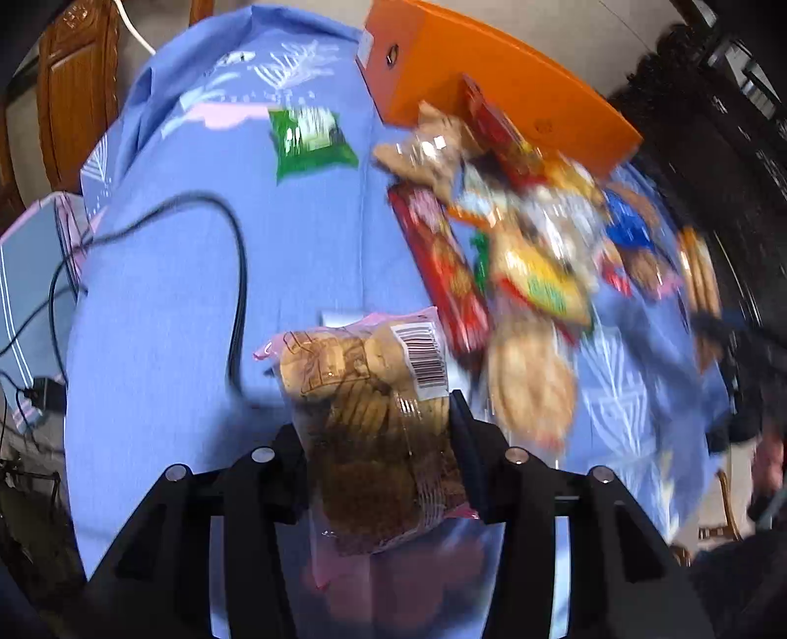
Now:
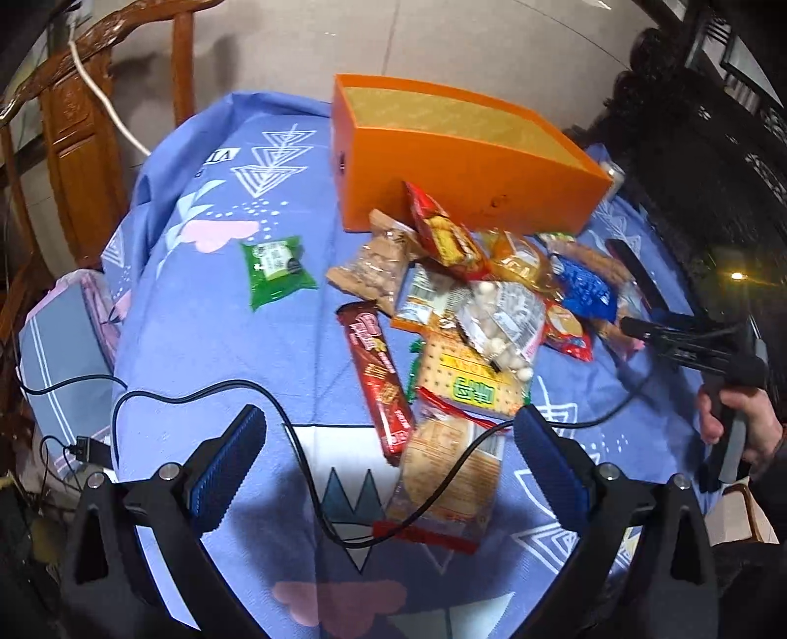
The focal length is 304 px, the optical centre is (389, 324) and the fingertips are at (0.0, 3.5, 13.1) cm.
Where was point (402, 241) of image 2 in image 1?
[460, 132]
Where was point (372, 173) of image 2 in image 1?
[427, 65]
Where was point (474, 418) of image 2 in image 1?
[550, 322]
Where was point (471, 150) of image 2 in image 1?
[531, 66]
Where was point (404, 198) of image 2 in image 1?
[460, 95]
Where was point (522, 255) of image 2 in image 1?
[579, 172]
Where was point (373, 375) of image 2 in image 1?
[442, 258]
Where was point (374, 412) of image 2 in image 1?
[440, 302]
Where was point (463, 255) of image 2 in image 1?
[534, 151]
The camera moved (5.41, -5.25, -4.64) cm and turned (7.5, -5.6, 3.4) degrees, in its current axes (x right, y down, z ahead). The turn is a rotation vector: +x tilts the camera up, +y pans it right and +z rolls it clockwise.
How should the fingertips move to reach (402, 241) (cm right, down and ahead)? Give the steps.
Match in image 1: (460, 132)
Lens distortion: too large to triangulate
Estimated depth ≈ 24.8 cm
Right of the camera ≈ 1.1 cm
Down from the camera ≈ -7.0 cm
From the fingertips = (right, down, depth) - fingertips = (1.1, -7.0, 24.8) - (0.0, 3.5, 13.1) = (1.1, -10.5, 11.7) cm
If I closed now, would that point be between the fingertips? no
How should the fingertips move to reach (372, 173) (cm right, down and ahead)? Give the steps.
Match in image 1: (427, 65)
Lens distortion: too large to triangulate
Estimated depth ≈ 23.7 cm
Right of the camera ≈ -1.5 cm
Down from the camera ≈ -12.9 cm
From the fingertips = (right, down, depth) - fingertips = (-1.5, -12.9, 23.7) - (0.0, 3.5, 13.1) = (-1.5, -16.4, 10.6) cm
If I closed now, would that point be between the fingertips? no
